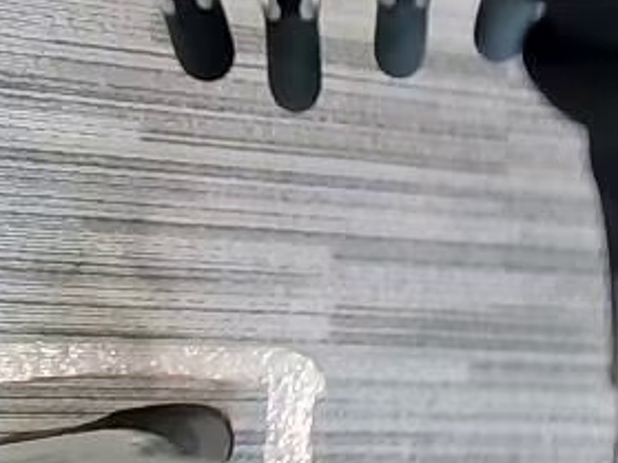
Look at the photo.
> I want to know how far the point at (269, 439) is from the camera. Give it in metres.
0.572m
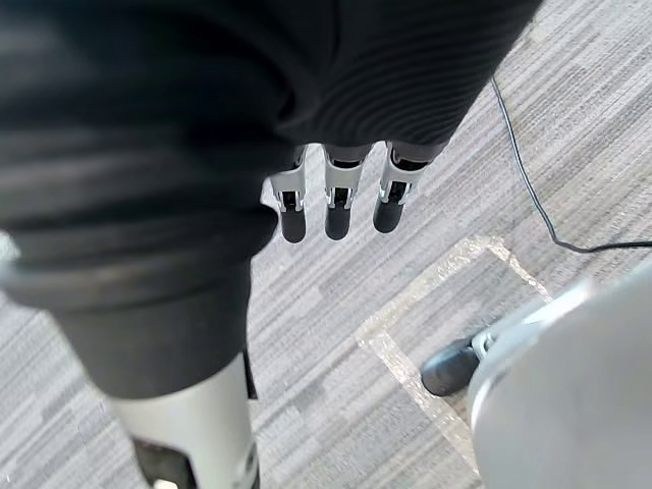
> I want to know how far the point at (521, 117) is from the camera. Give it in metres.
0.589m
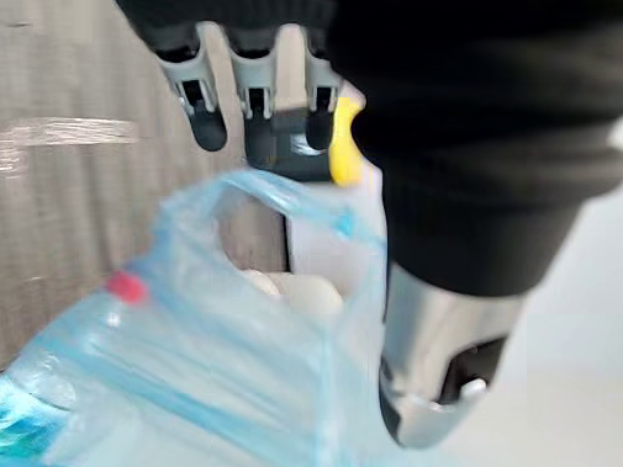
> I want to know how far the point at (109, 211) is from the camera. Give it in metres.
0.920m
